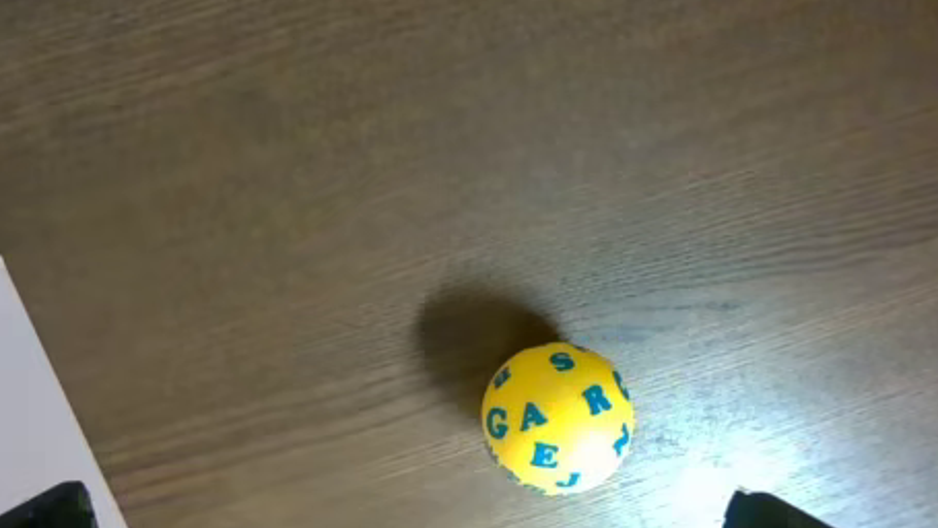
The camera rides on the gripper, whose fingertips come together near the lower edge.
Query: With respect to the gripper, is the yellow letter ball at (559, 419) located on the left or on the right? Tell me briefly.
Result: Right, I think.
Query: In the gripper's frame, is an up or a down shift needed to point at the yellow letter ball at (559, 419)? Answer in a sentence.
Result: Move the gripper down.
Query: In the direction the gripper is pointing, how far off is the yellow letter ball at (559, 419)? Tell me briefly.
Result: The yellow letter ball at (559, 419): 5.8in.
